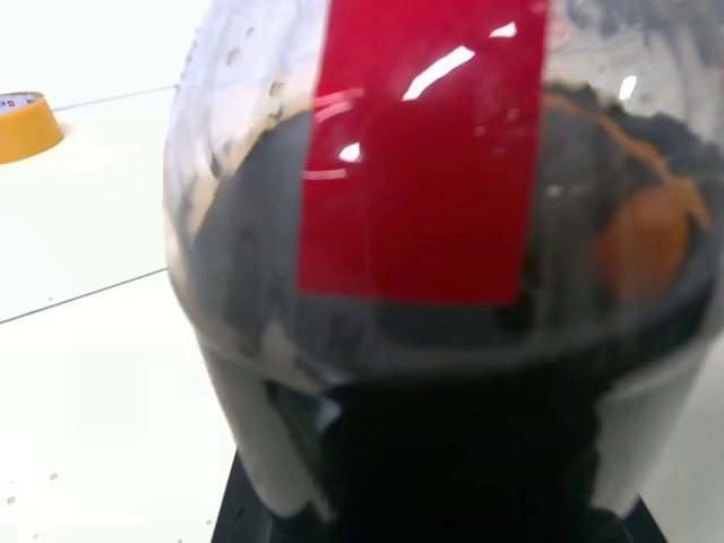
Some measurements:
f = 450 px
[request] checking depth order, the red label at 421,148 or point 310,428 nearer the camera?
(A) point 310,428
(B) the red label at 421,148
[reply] (A)
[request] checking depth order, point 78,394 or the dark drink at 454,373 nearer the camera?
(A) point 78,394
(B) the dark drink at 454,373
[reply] (B)
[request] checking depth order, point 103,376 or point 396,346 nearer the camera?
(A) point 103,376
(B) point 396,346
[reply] (B)
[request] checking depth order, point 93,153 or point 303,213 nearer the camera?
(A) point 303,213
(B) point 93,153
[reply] (A)
